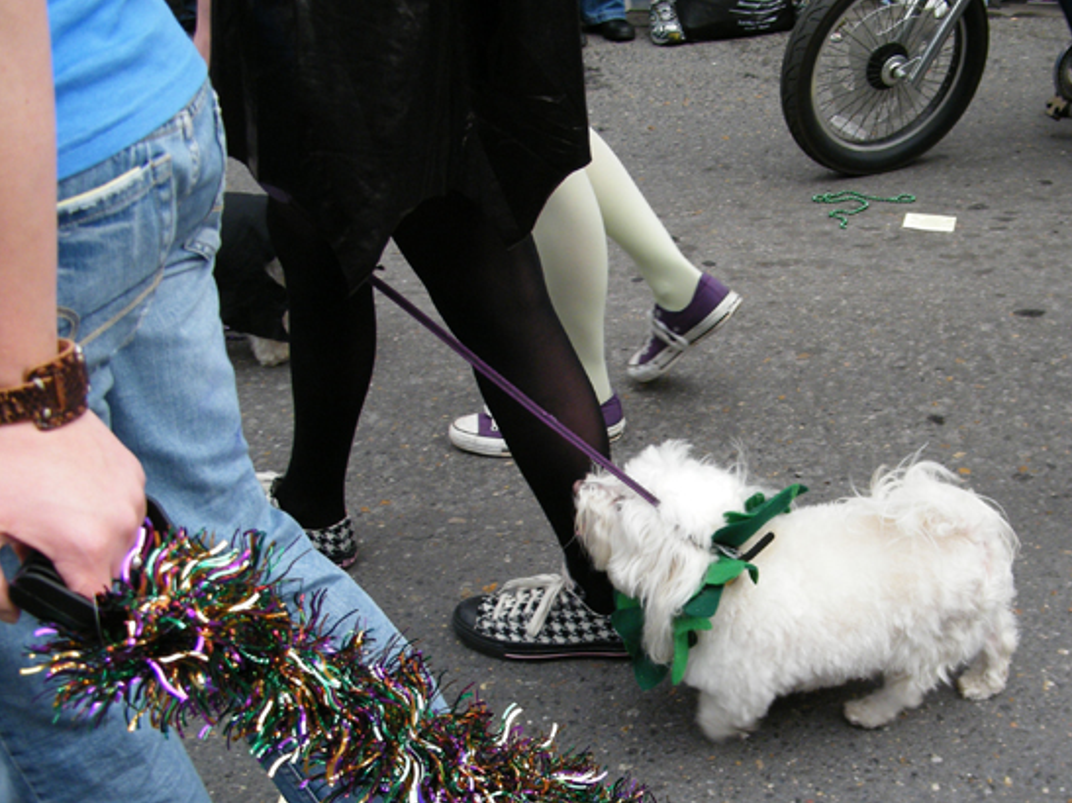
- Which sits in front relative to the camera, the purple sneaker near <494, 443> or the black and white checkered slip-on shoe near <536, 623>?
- The black and white checkered slip-on shoe.
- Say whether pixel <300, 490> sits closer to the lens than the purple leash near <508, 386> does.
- No.
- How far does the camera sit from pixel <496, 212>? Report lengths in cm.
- 141.1 cm.
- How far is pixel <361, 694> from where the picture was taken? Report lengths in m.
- 1.057 m.
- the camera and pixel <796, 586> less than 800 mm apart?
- No.
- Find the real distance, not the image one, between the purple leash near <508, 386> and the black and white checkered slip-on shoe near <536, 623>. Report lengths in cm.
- 44.6 cm.
